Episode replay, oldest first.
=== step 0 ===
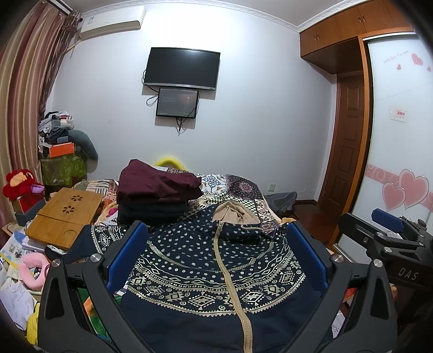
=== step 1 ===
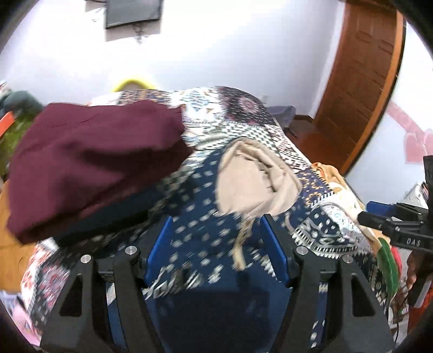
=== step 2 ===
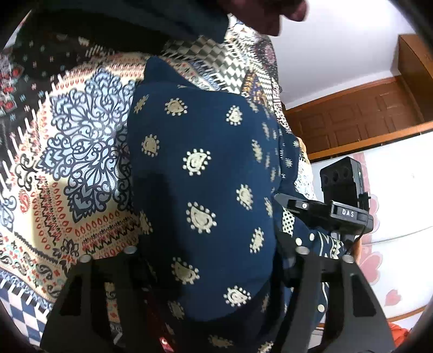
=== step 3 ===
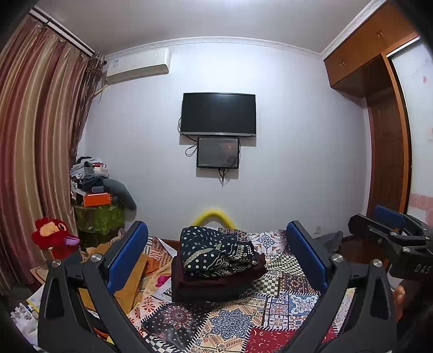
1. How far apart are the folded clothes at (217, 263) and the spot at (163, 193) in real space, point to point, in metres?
Close to 1.37 m.
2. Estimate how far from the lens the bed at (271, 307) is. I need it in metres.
Maybe 0.41 m.
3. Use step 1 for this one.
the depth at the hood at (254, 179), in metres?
The camera is 0.34 m from the hood at (254, 179).
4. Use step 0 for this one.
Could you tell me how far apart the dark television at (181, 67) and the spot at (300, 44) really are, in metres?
1.63 m or so.
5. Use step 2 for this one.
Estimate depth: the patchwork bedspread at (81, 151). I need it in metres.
The patchwork bedspread at (81, 151) sits about 0.08 m away.
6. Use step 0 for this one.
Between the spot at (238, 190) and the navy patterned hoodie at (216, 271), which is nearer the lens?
The nearer one is the navy patterned hoodie at (216, 271).
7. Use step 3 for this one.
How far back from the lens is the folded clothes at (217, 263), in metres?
Close to 0.40 m.
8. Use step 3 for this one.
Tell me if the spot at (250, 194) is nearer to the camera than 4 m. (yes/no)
yes
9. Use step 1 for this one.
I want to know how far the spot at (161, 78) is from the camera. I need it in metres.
Approximately 1.08 m.
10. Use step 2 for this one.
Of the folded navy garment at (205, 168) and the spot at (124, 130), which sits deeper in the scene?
The more distant is the spot at (124, 130).
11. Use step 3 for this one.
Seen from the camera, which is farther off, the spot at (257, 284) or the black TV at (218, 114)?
The black TV at (218, 114) is further away.
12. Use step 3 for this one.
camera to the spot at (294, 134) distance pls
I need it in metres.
Roughly 1.60 m from the viewpoint.
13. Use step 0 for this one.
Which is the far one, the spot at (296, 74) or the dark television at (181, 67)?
The spot at (296, 74) lies farther out.
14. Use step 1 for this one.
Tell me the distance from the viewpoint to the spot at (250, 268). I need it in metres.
The spot at (250, 268) sits about 0.23 m away.
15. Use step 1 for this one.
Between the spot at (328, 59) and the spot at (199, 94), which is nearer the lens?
Going with the spot at (199, 94).
